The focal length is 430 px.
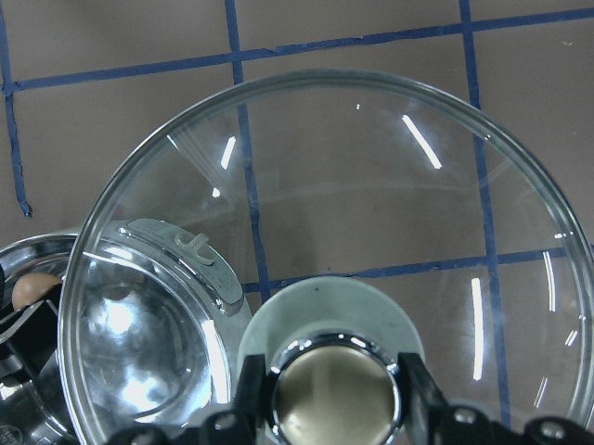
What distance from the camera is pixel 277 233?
17.53 inches

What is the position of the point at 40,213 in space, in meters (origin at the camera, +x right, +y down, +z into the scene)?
(-0.276, -0.006, 0.450)

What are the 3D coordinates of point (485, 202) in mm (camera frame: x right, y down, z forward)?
(188, -18, 440)

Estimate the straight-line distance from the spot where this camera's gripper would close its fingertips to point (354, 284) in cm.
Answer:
3.7

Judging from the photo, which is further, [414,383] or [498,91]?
[498,91]

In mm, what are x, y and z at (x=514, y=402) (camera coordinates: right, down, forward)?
(222, 192, 447)

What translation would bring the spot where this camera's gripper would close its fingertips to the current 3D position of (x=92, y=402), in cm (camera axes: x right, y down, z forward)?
(-10.9, 2.5, 3.9)

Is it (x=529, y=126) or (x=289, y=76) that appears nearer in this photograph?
(x=289, y=76)

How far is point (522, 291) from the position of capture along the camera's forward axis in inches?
17.43

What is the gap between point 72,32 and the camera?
0.443 meters

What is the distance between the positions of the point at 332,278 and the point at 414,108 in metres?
0.087

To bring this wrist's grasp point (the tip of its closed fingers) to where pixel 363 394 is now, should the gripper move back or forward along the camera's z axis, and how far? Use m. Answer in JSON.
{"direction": "back", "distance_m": 0.023}

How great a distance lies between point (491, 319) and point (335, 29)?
0.339 m

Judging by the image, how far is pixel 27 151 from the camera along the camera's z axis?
0.448 metres

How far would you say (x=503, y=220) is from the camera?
44.0 centimetres

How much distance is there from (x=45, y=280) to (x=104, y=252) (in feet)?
0.565

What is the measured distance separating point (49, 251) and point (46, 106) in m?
0.195

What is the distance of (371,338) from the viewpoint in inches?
5.63

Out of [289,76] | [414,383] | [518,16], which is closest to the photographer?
[414,383]

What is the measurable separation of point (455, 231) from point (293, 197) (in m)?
0.170

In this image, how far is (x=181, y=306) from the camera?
0.249 m

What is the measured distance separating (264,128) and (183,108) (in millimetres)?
88

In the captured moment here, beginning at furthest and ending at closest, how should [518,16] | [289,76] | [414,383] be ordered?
[518,16] > [289,76] > [414,383]

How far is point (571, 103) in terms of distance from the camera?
436 millimetres

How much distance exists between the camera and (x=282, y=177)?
0.438m

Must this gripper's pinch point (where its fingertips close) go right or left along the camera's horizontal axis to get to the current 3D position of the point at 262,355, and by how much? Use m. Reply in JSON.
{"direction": "left", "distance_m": 0.025}

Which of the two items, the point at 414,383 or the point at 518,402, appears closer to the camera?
the point at 414,383
